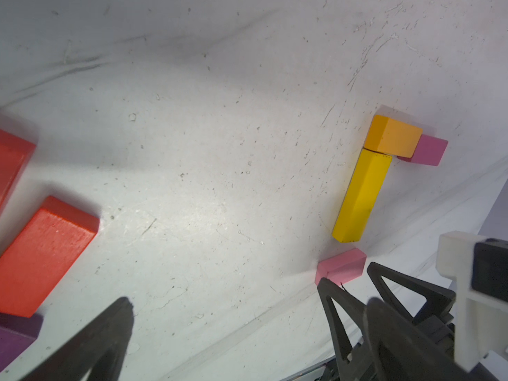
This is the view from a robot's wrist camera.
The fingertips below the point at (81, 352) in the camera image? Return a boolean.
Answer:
false
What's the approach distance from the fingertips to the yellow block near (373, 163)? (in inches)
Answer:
5.4 inches
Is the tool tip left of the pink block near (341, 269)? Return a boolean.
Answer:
true
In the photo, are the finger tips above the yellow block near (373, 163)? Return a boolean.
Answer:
false
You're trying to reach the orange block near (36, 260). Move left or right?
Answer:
left
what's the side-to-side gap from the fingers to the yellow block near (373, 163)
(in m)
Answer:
right 0.113 meters
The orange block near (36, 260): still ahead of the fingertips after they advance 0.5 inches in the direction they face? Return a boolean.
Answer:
true
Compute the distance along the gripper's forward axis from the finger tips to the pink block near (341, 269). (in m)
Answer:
0.124 meters
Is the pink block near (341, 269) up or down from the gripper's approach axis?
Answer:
down
